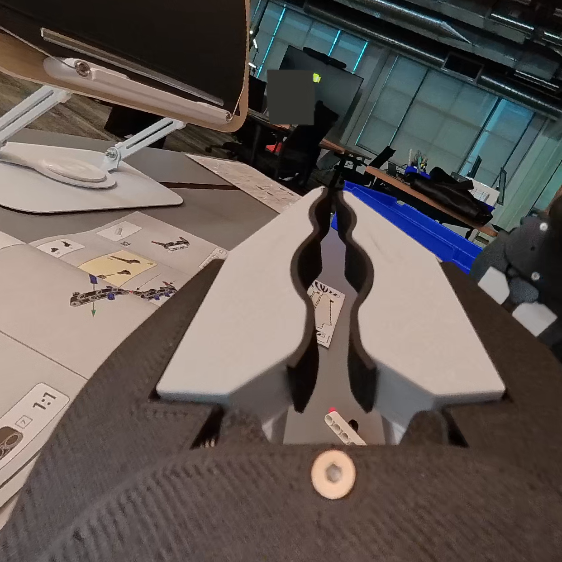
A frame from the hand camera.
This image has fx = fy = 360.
### What distance is the surface at (84, 184) from the camera at (centimeters)? Number only.
44.5

### what is distance of the surface at (508, 285) to the camera
(in centimeters) Number only.
28.4

### What's the difference between how far the surface at (11, 121) is and how far the surface at (232, 253) is from the camera (centimeters)? Number only.
28.7

### How much farther away does the surface at (221, 89) sit than the surface at (531, 381) (centimeters)? Number only.
38.6

### what is distance of the surface at (132, 401) to the camera
(in centimeters) Number only.
7.2

### What's the spatial distance between the surface at (232, 253) and the surface at (221, 89) (centimeters)? Number only.
42.6

### Distance between the surface at (508, 285) and the surface at (132, 401) please
(in centimeters) Number only.
30.4

